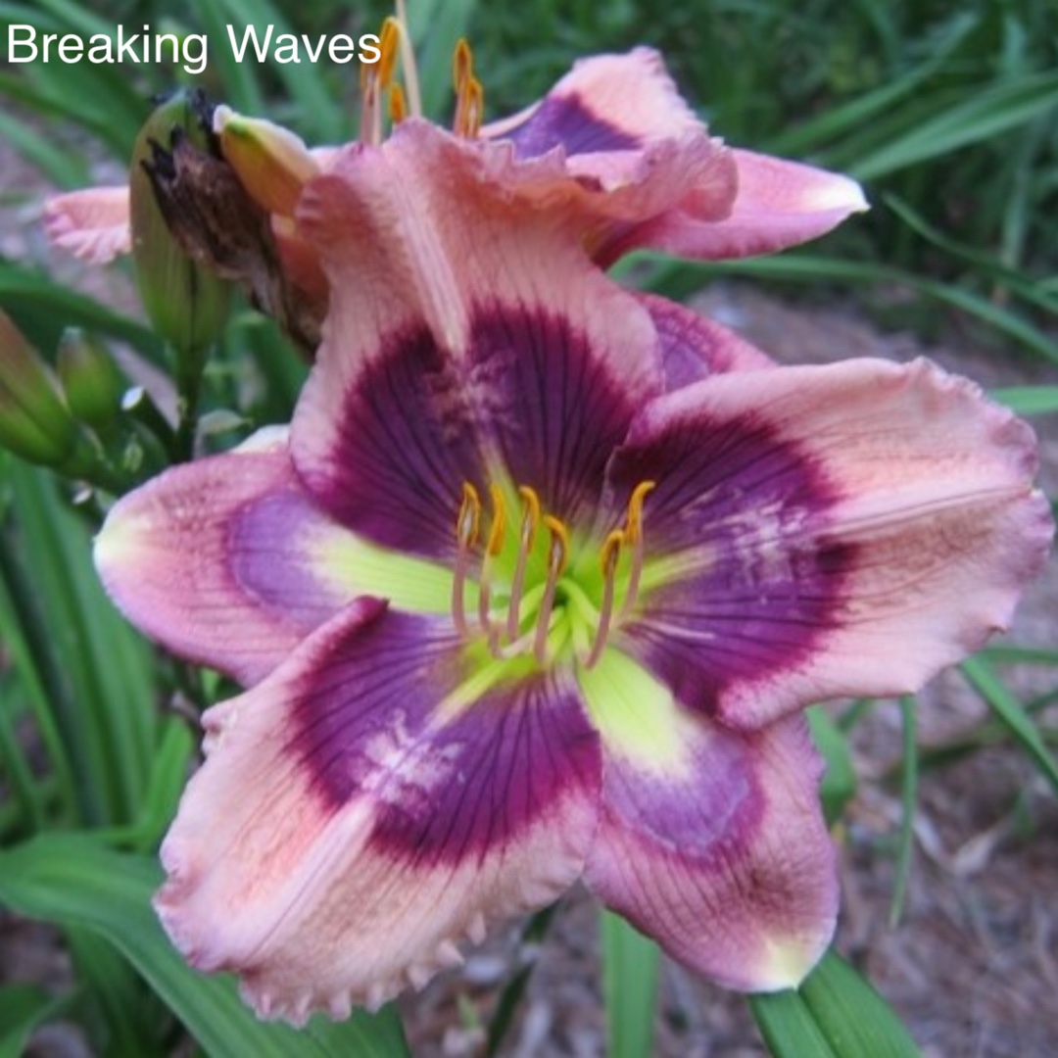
The distance between the lens and the pink daylily petal at (372, 815) is 346 mm.
From the lens, the point at (151, 200) is about 381 mm away.
Looking at the second daylily bloom at (568, 167) and the point at (30, 881), the one further back is the point at (30, 881).
Measured from the camera, the stamen at (486, 565) is 366 mm away.
The depth of the point at (375, 736) is 358 mm.
Seen from the camera, the point at (388, 668) lies at a depth of 365 mm.
